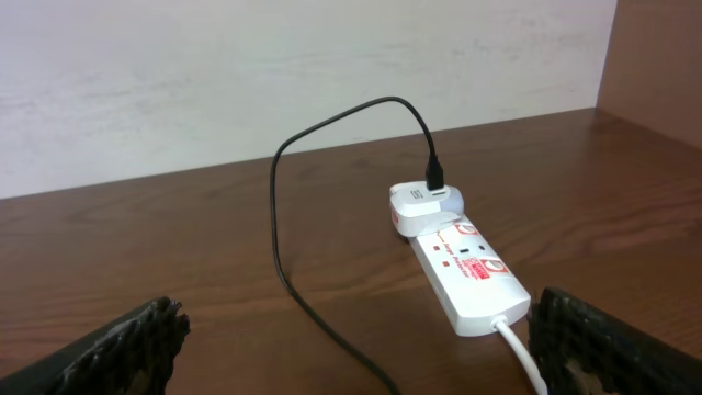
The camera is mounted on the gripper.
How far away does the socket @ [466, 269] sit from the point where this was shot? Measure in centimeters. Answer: About 30.2 cm.
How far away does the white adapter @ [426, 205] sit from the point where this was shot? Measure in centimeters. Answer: About 35.0 cm.
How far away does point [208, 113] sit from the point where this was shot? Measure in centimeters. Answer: About 55.4 cm.
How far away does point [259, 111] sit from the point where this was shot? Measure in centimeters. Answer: About 56.4 cm.
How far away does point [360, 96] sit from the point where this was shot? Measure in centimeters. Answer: About 57.6 cm.
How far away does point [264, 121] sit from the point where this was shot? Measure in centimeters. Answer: About 57.3 cm.
